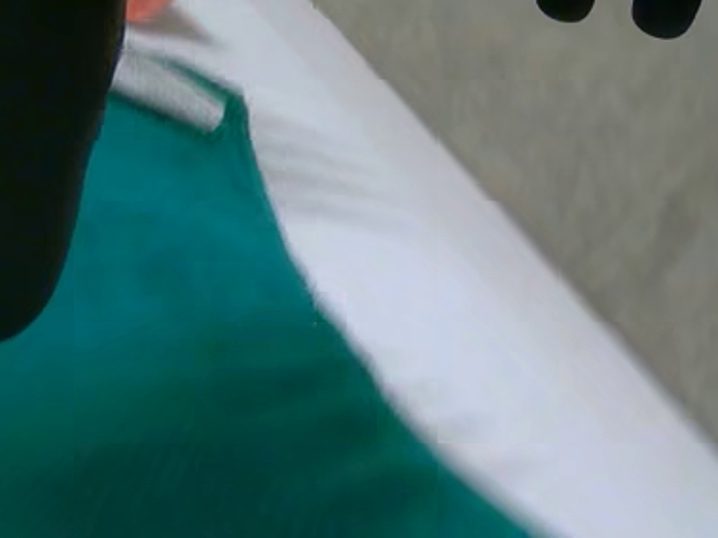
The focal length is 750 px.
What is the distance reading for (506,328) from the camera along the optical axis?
0.485 metres

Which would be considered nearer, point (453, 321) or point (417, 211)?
point (453, 321)

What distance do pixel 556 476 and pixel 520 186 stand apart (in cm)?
38.2

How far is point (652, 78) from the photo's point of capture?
629mm

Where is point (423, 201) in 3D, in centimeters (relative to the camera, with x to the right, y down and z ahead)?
(5.0, -5.2, 57.7)

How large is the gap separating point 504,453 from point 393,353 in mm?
73

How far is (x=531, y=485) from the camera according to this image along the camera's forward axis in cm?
34.8

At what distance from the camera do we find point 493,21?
727 millimetres

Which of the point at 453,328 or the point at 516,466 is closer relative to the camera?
the point at 516,466

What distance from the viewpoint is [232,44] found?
563 millimetres

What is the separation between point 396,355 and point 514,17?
1.545 ft

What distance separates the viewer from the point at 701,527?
0.444 m

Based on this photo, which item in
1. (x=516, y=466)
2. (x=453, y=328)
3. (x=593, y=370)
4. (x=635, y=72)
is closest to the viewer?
(x=516, y=466)

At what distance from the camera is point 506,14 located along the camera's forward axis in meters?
0.718

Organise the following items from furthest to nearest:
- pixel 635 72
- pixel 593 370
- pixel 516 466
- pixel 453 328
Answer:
pixel 635 72 > pixel 593 370 > pixel 453 328 > pixel 516 466

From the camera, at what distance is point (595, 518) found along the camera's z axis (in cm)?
36.3

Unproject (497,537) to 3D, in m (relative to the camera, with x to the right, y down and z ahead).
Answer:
(0.055, 0.106, 0.289)

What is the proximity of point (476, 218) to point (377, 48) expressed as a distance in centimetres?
27.1

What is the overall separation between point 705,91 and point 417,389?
41.7 cm

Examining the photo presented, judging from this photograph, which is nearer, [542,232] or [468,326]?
[468,326]

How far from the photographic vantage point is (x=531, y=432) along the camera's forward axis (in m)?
0.390

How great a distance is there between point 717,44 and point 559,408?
359 mm

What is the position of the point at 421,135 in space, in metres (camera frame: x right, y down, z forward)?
(0.062, -0.131, 0.733)
